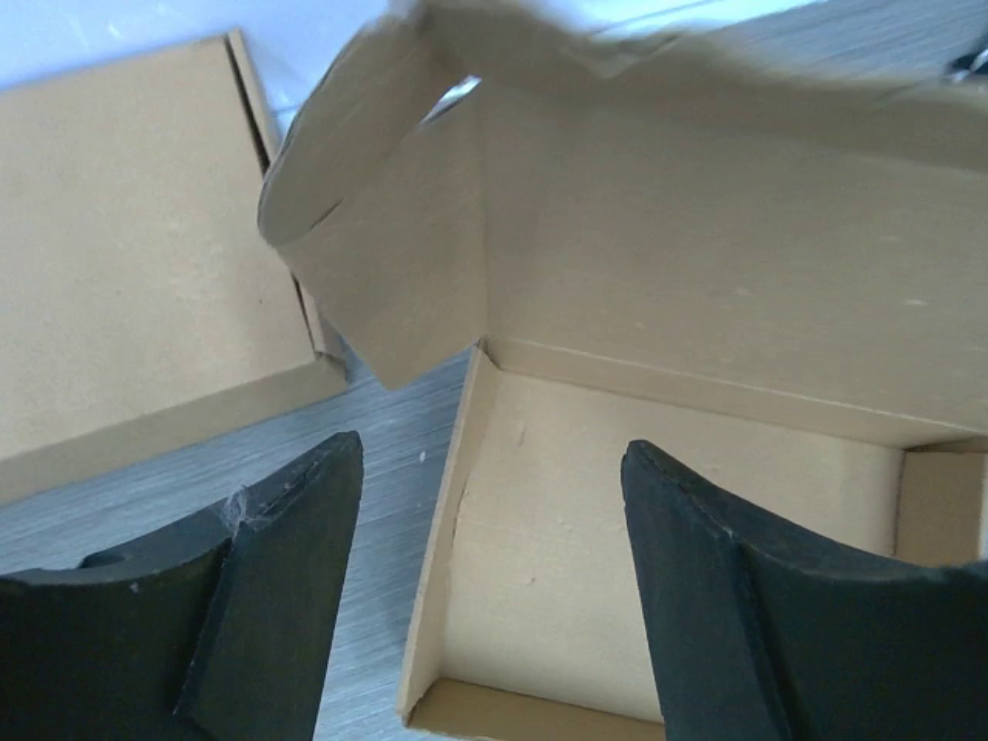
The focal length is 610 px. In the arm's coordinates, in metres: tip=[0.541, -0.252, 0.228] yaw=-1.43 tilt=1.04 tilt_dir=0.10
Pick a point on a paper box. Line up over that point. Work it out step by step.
Paper box: at (159, 331)
Spot straight below the gripper: (468, 456)
Error right in the picture ~ -0.151 m
Error up in the picture ~ 0.059 m
Picture right, in the arm's axes = (cos(yaw), sin(yaw)) = (cos(-1.43), sin(-1.43)) = (0.140, -0.990)
Picture up, in the arm's axes = (-sin(yaw), cos(yaw)) = (0.990, 0.140)
Move = error right * picture right + error up * picture up = -0.151 * (0.140, -0.990) + 0.059 * (0.990, 0.140) = (0.037, 0.158) m
Goal = tip + move = (0.541, -0.252) + (0.037, 0.158) = (0.578, -0.094) m
Distance to move = sqrt(0.037**2 + 0.158**2) = 0.162 m
Lined up already (within 0.02 m)? 0.162 >= 0.02, so no
